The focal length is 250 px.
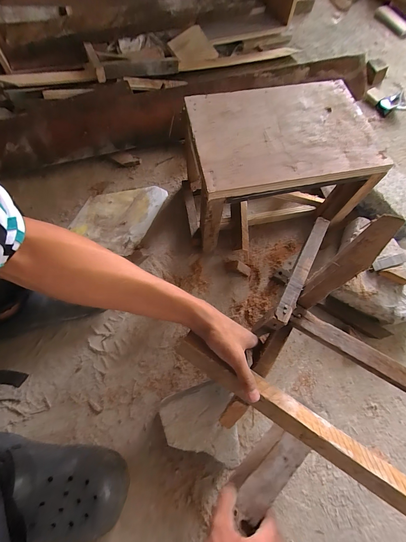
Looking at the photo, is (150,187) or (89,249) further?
(150,187)

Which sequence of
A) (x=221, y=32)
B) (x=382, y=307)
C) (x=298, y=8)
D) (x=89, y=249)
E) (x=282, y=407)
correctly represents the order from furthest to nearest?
(x=298, y=8) → (x=221, y=32) → (x=382, y=307) → (x=282, y=407) → (x=89, y=249)

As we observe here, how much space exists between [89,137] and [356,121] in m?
0.604

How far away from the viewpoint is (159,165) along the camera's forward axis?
69.3 cm

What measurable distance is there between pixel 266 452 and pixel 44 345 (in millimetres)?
448

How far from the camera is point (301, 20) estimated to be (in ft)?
3.455

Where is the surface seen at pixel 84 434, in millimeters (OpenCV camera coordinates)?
(-212, 294, 448)

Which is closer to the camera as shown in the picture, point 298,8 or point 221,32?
point 221,32

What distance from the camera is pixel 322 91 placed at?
48.9 cm

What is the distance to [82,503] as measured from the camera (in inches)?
14.23

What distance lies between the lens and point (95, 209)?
618mm

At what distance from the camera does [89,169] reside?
0.666m

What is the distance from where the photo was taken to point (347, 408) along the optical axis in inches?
19.00

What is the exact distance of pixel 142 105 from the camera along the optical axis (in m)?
0.657

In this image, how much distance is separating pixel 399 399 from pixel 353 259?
0.422 m

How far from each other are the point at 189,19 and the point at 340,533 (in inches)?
52.28

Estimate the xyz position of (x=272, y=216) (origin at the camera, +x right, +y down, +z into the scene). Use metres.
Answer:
(0.173, -0.134, 0.618)

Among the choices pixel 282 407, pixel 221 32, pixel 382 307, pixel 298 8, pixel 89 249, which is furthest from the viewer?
pixel 298 8

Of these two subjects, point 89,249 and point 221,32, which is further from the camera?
point 221,32

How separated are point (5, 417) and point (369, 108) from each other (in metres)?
1.248

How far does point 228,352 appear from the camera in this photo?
0.334 m

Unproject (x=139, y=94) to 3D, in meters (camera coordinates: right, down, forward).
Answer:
(-0.165, -0.460, 0.652)

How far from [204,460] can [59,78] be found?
36.27 inches
